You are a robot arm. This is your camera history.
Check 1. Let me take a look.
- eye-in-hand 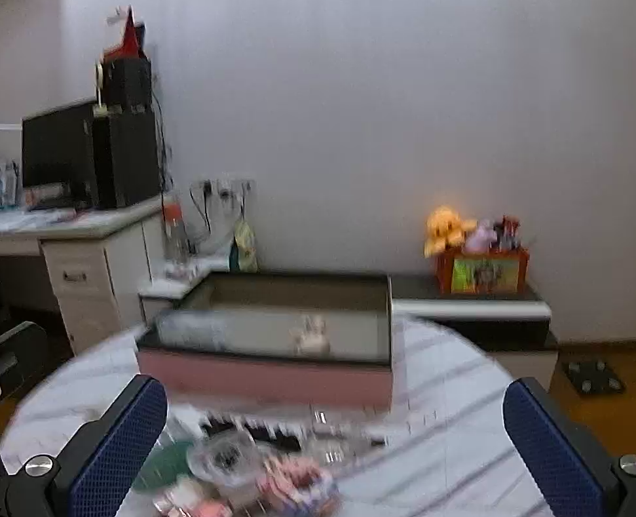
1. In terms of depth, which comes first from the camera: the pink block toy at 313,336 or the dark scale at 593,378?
The pink block toy
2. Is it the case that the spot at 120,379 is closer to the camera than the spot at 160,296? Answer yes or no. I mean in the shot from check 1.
Yes
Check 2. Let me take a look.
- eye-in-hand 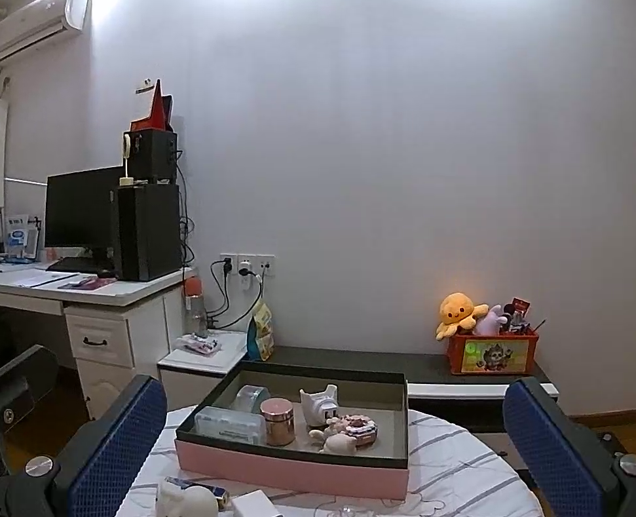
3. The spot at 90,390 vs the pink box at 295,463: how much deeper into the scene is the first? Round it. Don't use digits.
Eighty-eight centimetres
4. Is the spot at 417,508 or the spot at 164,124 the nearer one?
The spot at 417,508
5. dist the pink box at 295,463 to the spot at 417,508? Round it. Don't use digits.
Fourteen centimetres
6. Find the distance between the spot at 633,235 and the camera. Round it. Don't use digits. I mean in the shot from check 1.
One hundred thirty-eight centimetres
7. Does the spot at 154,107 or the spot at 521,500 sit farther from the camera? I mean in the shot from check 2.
The spot at 154,107
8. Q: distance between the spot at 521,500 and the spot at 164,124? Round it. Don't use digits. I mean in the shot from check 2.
One hundred sixty-one centimetres
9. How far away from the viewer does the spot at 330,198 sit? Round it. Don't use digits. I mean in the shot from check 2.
One hundred fifty-six centimetres
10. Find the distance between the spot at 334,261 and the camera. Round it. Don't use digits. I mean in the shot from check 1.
One hundred sixty-one centimetres
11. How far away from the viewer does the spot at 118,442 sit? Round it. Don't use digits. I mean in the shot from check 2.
Eight centimetres
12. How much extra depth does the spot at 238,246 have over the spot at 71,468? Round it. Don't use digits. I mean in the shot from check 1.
One hundred thirty-nine centimetres
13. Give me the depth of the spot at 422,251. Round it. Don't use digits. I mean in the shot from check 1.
One hundred fifty-four centimetres
